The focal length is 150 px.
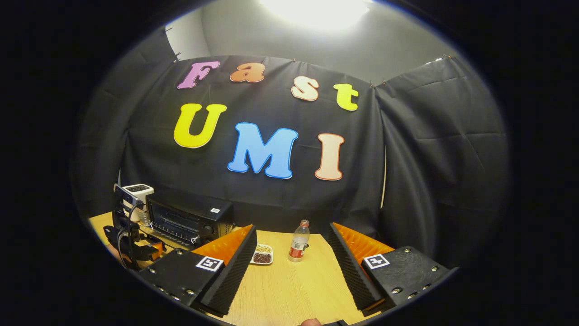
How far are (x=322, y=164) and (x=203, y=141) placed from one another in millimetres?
610

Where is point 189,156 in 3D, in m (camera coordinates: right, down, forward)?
(-0.504, -0.057, 0.589)

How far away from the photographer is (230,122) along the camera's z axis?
65.0 cm

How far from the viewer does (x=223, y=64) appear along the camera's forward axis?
697mm

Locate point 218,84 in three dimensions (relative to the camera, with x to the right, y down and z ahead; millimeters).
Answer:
(-445, -570, 669)

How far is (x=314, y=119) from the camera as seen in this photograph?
758 mm

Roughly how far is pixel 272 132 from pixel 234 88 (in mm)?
401

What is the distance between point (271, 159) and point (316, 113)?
40.1cm

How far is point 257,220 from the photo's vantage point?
0.63 m

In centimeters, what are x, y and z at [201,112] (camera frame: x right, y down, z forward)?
(-48.2, -33.0, 62.1)

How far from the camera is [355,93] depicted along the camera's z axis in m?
0.89

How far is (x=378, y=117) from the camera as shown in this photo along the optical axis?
33.07 inches

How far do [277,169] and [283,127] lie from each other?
0.24 metres

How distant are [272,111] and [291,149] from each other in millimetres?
255

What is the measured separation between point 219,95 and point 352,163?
87.8cm

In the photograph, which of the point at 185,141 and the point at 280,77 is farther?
the point at 280,77

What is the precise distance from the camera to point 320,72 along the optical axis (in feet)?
2.87

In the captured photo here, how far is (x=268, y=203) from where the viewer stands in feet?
2.10

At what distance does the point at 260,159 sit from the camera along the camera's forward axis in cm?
64.9

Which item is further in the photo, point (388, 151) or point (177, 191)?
point (388, 151)
